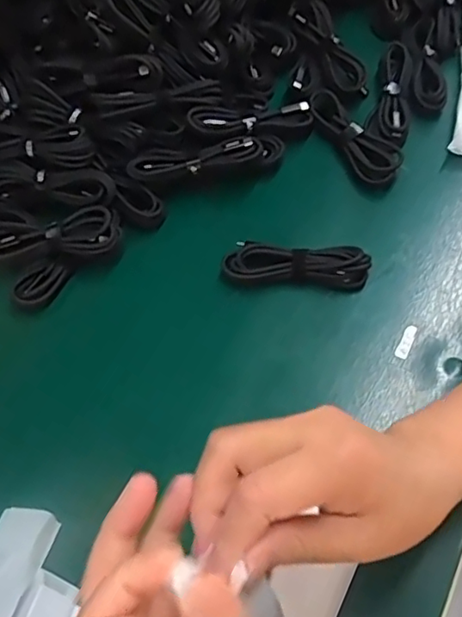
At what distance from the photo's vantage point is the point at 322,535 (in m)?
0.239

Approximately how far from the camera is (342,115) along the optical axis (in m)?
0.514

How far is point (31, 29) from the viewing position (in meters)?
0.529

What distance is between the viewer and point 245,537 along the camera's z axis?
226 millimetres

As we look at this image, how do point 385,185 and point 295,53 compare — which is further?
point 295,53

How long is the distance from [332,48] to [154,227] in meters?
0.241

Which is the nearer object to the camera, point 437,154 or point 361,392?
point 361,392

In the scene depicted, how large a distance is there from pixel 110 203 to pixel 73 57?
13.1 centimetres

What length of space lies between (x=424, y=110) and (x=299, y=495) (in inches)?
16.28

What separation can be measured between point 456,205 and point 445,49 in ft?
0.565

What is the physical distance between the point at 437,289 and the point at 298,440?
253 mm

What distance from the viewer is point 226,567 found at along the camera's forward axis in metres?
0.226

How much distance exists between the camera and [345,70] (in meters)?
0.536

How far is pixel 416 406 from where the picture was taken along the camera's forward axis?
405 mm

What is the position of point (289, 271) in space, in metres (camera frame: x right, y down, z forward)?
(0.048, -0.030, 0.454)

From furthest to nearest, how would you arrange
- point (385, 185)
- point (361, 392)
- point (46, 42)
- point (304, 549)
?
point (46, 42) > point (385, 185) > point (361, 392) > point (304, 549)

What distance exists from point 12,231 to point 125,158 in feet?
0.379

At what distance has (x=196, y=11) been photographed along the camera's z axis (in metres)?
0.493

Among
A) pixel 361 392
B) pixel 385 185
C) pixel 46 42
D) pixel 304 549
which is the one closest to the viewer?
pixel 304 549

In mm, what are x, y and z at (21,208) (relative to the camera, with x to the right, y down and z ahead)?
(-181, -87, 513)

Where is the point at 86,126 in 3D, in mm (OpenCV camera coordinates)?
(-121, -155, 496)

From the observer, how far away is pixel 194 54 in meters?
0.511

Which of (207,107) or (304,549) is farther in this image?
(207,107)
